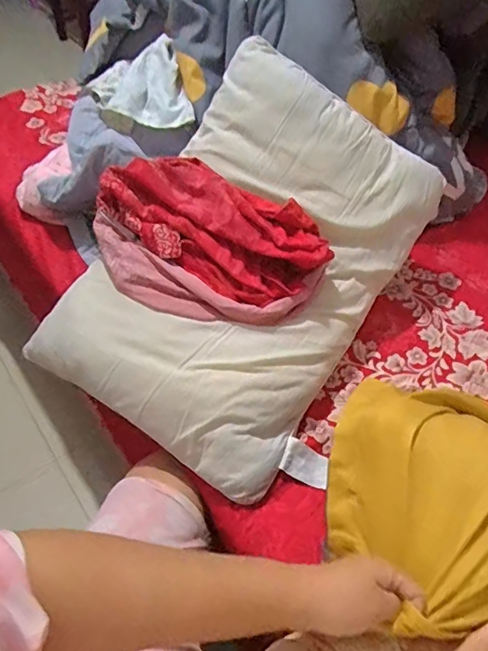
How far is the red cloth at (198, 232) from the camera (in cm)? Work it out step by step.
Edges: (98, 189), (318, 283)
Physical size ≈ 36.2 cm
Apparent size = √((318 - 98)² + (283 - 189)²) = 239 px
Focal length ≈ 500 px
Depth = focal length × physical size / apparent size = 500 × 36.2 / 239 = 75.7 cm
